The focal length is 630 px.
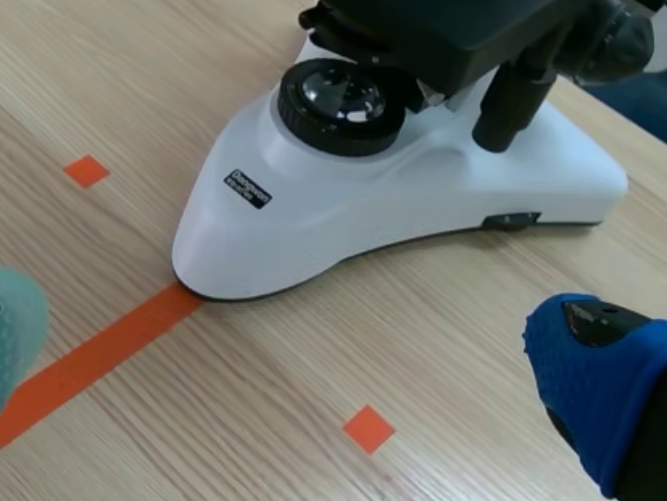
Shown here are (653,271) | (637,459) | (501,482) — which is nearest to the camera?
(637,459)

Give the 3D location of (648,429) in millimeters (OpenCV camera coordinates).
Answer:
(44, 25, 87)

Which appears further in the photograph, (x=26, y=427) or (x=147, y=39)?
(x=147, y=39)

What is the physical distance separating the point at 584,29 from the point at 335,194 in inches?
5.87

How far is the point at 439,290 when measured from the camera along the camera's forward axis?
371 mm

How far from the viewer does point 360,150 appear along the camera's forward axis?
1.024 feet

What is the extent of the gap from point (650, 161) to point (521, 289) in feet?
0.684

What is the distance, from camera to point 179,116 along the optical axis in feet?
1.360

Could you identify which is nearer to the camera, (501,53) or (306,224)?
(501,53)

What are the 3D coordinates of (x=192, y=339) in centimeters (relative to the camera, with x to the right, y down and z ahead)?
(-7.0, 4.4, 31.2)

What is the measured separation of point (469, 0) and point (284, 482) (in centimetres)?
20.8

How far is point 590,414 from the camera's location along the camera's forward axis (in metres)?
0.097

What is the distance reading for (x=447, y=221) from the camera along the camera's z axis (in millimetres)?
371

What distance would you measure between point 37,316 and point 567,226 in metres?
0.390

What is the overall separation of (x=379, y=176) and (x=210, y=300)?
10.8 centimetres

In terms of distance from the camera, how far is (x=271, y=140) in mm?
316

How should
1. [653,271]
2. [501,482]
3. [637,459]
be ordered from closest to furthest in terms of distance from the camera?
[637,459]
[501,482]
[653,271]

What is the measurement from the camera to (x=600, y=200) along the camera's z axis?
0.410 meters

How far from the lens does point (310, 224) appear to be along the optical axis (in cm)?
30.5

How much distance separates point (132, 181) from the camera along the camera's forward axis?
36.9cm

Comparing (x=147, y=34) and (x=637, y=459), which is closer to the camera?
(x=637, y=459)

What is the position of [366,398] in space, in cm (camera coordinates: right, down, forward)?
(1.7, 7.5, 31.4)

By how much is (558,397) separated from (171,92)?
37.8 centimetres
